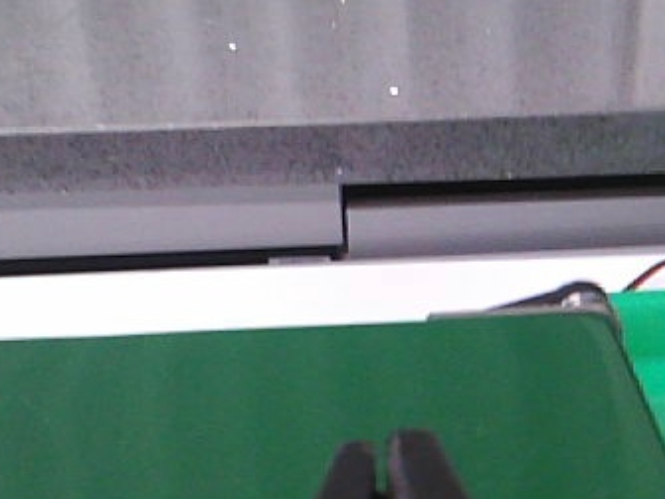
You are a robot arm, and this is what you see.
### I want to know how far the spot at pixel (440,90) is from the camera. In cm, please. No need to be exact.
57 cm.

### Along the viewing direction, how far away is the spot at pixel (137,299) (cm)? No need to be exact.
56 cm.

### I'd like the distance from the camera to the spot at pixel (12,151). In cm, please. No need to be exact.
55 cm.

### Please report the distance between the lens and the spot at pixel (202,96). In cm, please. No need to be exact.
58 cm.

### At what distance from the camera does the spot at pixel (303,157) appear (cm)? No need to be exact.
55 cm.

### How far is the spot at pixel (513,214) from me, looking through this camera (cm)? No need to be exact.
58 cm.

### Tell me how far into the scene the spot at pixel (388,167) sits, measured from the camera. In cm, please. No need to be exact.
55 cm.

